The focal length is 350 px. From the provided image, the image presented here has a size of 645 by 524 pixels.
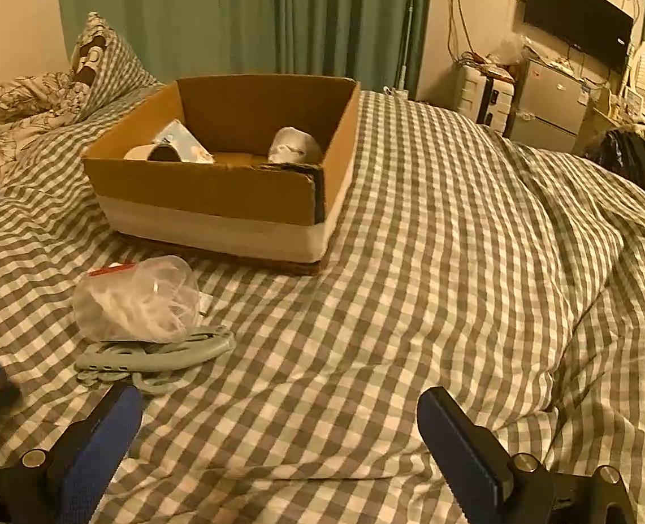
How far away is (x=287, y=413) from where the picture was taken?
7.90 inches

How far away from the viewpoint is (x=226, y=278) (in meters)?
0.289

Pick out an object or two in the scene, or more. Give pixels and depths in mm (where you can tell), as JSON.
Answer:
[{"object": "pillow", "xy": [106, 56], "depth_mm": 503}, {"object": "tape roll", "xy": [154, 153]}, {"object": "clear plastic bag", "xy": [137, 304]}, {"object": "grey-green coiled strap", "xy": [163, 355], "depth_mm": 214}, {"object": "checked duvet", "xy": [451, 304], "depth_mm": 273}, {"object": "TV", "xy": [575, 22]}]

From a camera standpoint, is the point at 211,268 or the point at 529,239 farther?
the point at 529,239

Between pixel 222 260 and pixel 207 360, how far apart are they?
99 millimetres

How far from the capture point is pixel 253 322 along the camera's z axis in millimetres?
250

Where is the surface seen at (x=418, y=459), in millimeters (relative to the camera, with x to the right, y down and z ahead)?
(62, 118, 183)

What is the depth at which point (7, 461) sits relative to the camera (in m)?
0.125

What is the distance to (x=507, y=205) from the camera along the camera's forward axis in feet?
1.305

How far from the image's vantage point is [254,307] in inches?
10.49

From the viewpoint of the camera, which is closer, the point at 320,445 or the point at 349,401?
the point at 320,445

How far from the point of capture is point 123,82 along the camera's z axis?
0.620m

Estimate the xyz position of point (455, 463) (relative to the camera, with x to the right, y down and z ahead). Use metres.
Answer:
(0.038, 0.053, 0.078)

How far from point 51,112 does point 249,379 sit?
560mm

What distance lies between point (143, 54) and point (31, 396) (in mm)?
1153

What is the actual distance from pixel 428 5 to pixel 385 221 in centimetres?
198.8

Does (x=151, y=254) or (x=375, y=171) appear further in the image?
(x=375, y=171)

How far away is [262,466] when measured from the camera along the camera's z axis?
17.5cm
